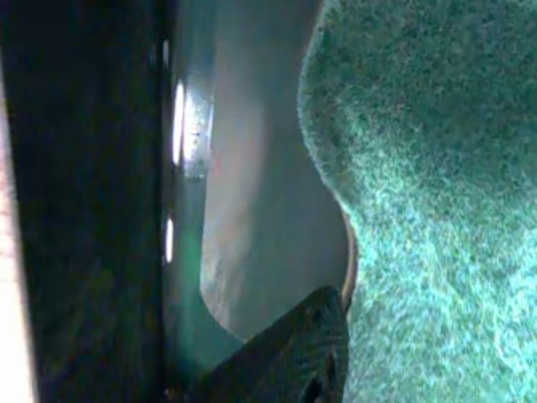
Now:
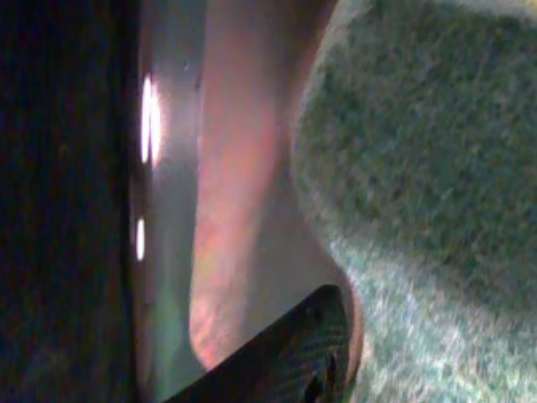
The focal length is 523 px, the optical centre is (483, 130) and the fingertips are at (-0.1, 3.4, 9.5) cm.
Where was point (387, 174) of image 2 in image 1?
[372, 112]
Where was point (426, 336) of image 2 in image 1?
[408, 255]
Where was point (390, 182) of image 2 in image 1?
[375, 119]
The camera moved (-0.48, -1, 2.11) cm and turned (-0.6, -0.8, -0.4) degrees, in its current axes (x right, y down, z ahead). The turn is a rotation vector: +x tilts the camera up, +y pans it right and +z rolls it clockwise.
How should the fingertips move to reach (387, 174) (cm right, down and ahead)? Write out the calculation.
Same point in image 1: (372, 112)
Lens distortion: small
Without the rotation = (372, 112) rotated by (0.6, 0.8, 0.4) degrees = (380, 106)
Shift in y = 106 - 174 = -68 px
Pixels from centre = 106 - 130 = -24 px
Depth = (focal length · move down - pixels from centre · move ahead) / shift = (523 · (-1) - (-24) · 2.11) / (-68) = (-523 - (-50.64)) / (-68) = -472.36 / (-68) = 6.9 cm
Right of the camera = (x - centre x) · depth / focal length = (387 - 483) · 6.9 / 523 = -1.3 cm
Down from the camera = (y - centre y) · depth / focal length = (174 - 130) · 6.9 / 523 = 0.6 cm
From the fingertips = (right, down, depth) - fingertips = (-1.3, 0.6, 6.9) - (-0.1, 3.4, 9.5) = (-1.2, -2.8, -2.6) cm
Is that point where the fingertips would close? no
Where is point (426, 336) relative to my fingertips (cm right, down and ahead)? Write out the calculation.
Same point in image 1: (408, 255)
Lens distortion: small
Without the rotation = (408, 255) rotated by (0.6, 0.8, 0.4) degrees = (415, 248)
Shift in y = 248 - 336 = -88 px
Pixels from centre = 248 - 130 = 118 px
Depth = (focal length · move down - pixels from centre · move ahead) / shift = (523 · (-1) - 118 · 2.11) / (-88) = (-523 - 248.98) / (-88) = -771.98 / (-88) = 8.8 cm
Right of the camera = (x - centre x) · depth / focal length = (426 - 483) · 8.8 / 523 = -1.0 cm
Down from the camera = (y - centre y) · depth / focal length = (336 - 130) · 8.8 / 523 = 3.5 cm
From the fingertips = (right, down, depth) - fingertips = (-1.0, 3.5, 8.8) - (-0.1, 3.4, 9.5) = (-0.9, 0.1, -0.7) cm
Is that point where the fingertips would close? yes
